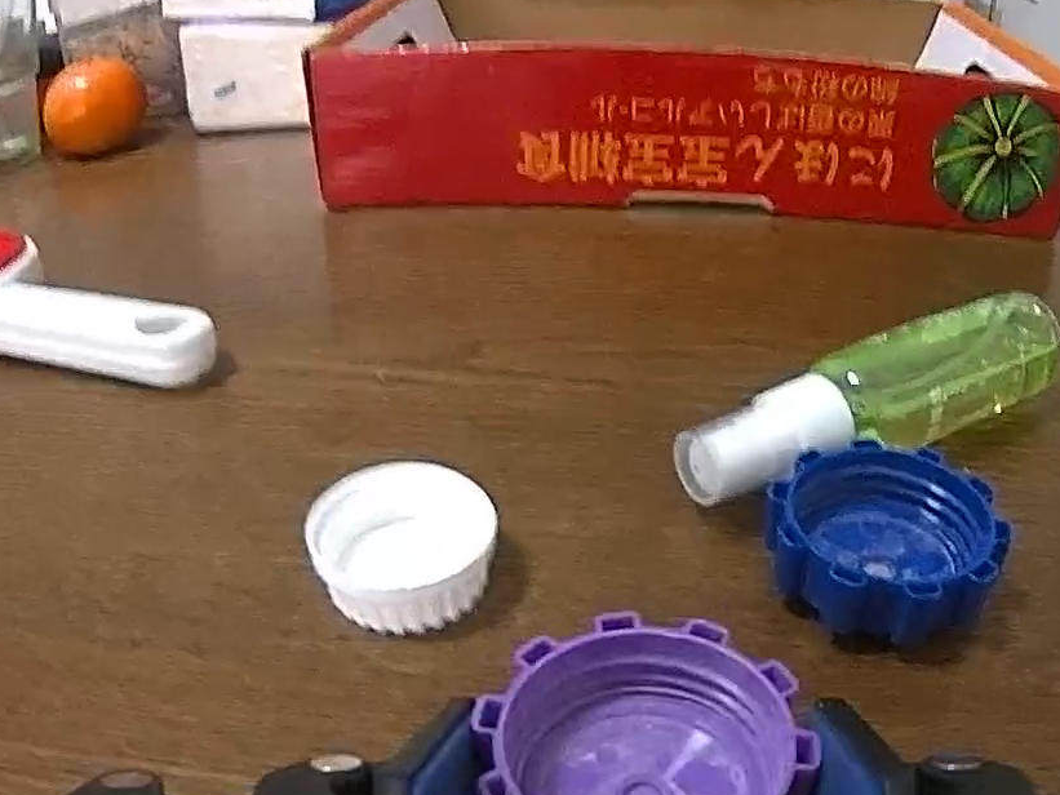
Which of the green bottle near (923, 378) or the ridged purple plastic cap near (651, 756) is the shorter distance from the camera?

The ridged purple plastic cap.

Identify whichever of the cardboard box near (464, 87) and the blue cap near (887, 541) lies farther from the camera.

The cardboard box.

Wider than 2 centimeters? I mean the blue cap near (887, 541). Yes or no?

Yes.

